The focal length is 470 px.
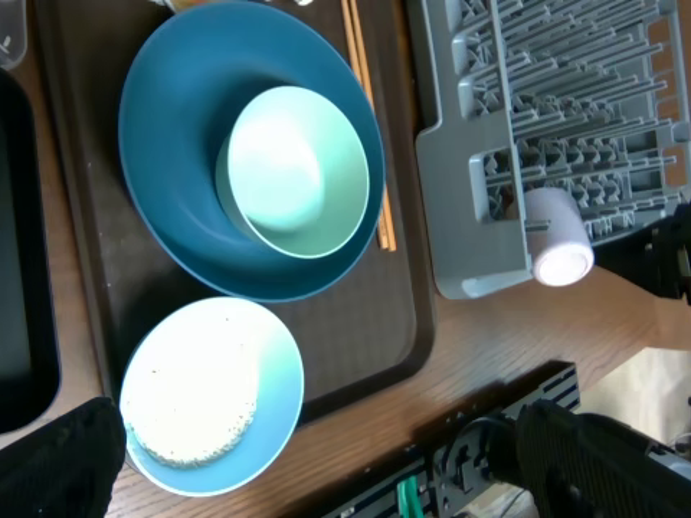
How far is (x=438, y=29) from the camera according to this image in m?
0.438

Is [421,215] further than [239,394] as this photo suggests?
Yes

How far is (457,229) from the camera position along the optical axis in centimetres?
45.2

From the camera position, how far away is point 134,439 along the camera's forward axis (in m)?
0.268

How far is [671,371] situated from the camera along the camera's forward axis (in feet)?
9.850

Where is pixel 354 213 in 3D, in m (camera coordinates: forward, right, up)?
(0.356, 0.006, 0.034)

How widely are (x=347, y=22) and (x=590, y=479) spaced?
426 mm

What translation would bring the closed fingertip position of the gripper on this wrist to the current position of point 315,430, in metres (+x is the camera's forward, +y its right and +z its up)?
(0.286, -0.019, -0.107)

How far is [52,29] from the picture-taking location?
270mm

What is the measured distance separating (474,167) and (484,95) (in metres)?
0.063

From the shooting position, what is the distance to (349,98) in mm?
367

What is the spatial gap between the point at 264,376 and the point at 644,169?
0.697 metres

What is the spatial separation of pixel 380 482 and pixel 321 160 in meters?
0.276

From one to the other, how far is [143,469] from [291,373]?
10.9cm

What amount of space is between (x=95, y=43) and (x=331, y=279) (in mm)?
218

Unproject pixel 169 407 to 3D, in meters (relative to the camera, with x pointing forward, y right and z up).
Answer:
(0.295, -0.114, -0.096)

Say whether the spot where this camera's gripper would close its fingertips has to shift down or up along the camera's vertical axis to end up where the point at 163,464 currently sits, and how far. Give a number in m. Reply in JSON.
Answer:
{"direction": "down", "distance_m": 0.092}

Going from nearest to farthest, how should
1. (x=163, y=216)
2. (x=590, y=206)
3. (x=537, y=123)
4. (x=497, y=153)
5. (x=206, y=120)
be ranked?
(x=163, y=216), (x=206, y=120), (x=497, y=153), (x=537, y=123), (x=590, y=206)

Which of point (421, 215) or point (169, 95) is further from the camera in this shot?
point (421, 215)

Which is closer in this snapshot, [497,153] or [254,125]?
[254,125]

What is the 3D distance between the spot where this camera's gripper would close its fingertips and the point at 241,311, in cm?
21.4

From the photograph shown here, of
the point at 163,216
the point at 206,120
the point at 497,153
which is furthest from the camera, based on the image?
the point at 497,153

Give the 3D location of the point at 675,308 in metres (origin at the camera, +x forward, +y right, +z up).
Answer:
(0.839, 0.574, -0.087)

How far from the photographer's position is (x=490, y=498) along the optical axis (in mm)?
482

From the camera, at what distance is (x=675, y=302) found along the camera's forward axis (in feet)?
2.749

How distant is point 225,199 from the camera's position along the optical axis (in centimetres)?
31.1

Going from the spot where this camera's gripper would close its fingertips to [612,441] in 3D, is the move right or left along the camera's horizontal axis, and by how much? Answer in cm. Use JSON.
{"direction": "right", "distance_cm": 4.8}
